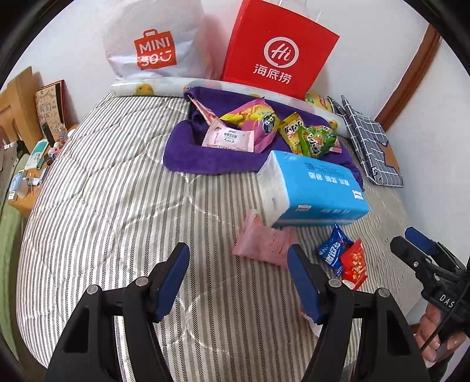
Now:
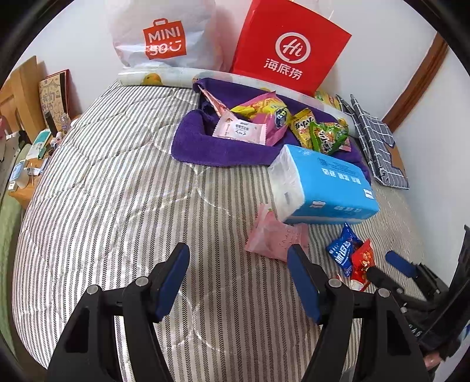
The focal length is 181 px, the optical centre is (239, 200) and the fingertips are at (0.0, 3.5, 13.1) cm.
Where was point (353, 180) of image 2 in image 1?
[341, 182]
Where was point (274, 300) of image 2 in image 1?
[263, 300]
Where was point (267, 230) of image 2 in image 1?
[254, 235]
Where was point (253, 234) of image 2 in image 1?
[241, 239]
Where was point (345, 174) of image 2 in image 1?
[333, 176]
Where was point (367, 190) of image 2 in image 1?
[357, 191]
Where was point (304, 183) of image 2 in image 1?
[290, 188]
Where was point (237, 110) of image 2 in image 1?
[226, 118]
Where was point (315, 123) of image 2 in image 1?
[303, 127]
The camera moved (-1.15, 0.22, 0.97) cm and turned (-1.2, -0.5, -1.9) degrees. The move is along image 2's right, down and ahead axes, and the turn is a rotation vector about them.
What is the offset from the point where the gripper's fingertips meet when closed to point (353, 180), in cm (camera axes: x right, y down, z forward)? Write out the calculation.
Same point in image 1: (341, 182)
Lens distortion: too large to triangulate
Depth by eye ≈ 21.3 cm
Right of the camera ≈ 15.9 cm
Down from the camera ≈ -2.7 cm
Offset = (right, down, depth) − fingertips = (15.9, -2.7, 21.3) − (0.0, 3.5, 13.1) = (15.9, -6.2, 8.2) cm
If I closed now, would that point be between the fingertips? no
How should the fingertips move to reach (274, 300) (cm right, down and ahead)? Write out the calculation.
Same point in image 1: (263, 300)
Lens distortion: too large to triangulate
Depth by eye ≈ 16.2 cm
Right of the camera ≈ 3.6 cm
Down from the camera ≈ 10.2 cm
Offset = (right, down, depth) − fingertips = (3.6, 10.2, 16.2) − (0.0, 3.5, 13.1) = (3.6, 6.7, 3.1) cm
If I closed now, would that point be between the fingertips? no
